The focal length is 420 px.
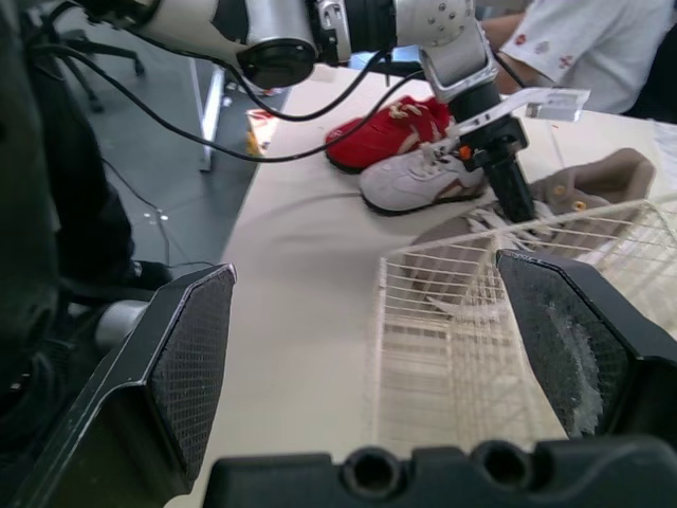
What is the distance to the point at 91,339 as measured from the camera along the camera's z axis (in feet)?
1.395

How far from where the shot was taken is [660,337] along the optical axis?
6.1 centimetres

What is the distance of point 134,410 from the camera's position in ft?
0.196

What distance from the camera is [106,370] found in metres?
0.061

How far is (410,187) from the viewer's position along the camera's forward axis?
43.4 centimetres

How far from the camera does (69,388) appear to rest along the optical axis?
1.193 feet

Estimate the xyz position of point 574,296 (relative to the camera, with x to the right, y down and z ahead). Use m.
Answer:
(0.042, 0.008, 0.072)

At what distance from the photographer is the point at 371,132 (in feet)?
1.578

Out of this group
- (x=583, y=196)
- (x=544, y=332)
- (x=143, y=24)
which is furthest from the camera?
(x=583, y=196)

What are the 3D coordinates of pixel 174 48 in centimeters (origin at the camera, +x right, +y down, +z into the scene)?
(-12.6, -15.9, 31.5)

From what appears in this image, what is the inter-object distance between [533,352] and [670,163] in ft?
2.378

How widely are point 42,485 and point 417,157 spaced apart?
1.465 feet

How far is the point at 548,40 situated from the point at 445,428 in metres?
0.796

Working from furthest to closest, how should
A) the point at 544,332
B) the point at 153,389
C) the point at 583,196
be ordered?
1. the point at 583,196
2. the point at 544,332
3. the point at 153,389

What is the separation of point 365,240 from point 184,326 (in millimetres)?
365

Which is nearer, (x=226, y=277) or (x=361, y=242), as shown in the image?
(x=226, y=277)

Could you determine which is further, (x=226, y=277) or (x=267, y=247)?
(x=267, y=247)

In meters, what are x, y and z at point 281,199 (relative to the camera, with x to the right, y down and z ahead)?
(-0.061, -0.060, 0.455)

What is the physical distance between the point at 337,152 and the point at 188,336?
42.9 cm

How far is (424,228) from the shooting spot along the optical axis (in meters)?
0.454

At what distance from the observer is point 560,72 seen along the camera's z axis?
80.7 centimetres

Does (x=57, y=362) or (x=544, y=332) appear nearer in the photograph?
(x=544, y=332)
